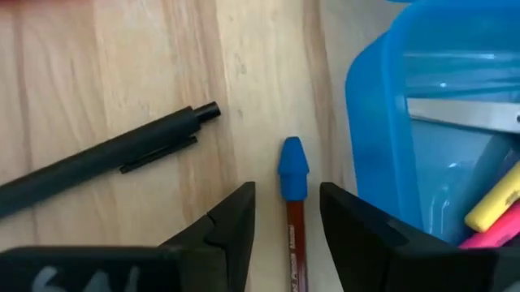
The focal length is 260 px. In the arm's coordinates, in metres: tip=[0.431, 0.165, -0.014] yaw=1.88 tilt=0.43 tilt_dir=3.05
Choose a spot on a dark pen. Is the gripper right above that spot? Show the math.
Dark pen: pixel (143, 145)
Going straight down, the gripper lands at: (286, 191)
Offset right in the picture ≈ -0.052 m
Offset up in the picture ≈ 0.019 m
Picture right, in the arm's axes = (cos(yaw), sin(yaw)) = (cos(1.88), sin(1.88)) = (-0.304, 0.953)
Picture up, in the arm's axes = (-sin(yaw), cos(yaw)) = (-0.953, -0.304)
Move = offset right × picture right + offset up × picture up = -0.052 × (-0.304, 0.953) + 0.019 × (-0.953, -0.304) = (-0.002, -0.055) m
Goal = tip + move = (0.431, 0.165) + (-0.002, -0.055) = (0.429, 0.110) m
Distance to move = √((-0.002)² + (-0.055)²) = 0.055 m
Lined up (within 0.02 m)? 0.055 ≥ 0.02, so no
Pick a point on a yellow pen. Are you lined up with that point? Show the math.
Yellow pen: pixel (502, 195)
Going straight down, the gripper lands at: (286, 191)
Offset right in the picture ≈ 0.088 m
Offset up in the picture ≈ -0.001 m
Picture right, in the arm's axes = (cos(yaw), sin(yaw)) = (cos(1.88), sin(1.88)) = (-0.304, 0.953)
Picture up, in the arm's axes = (-sin(yaw), cos(yaw)) = (-0.953, -0.304)
Move = offset right × picture right + offset up × picture up = 0.088 × (-0.304, 0.953) + (-0.001) × (-0.953, -0.304) = (-0.026, 0.084) m
Goal = tip + move = (0.431, 0.165) + (-0.026, 0.084) = (0.405, 0.249) m
Distance to move = √((-0.026)² + 0.084²) = 0.088 m
Lined up (within 0.02 m)? 0.088 ≥ 0.02, so no
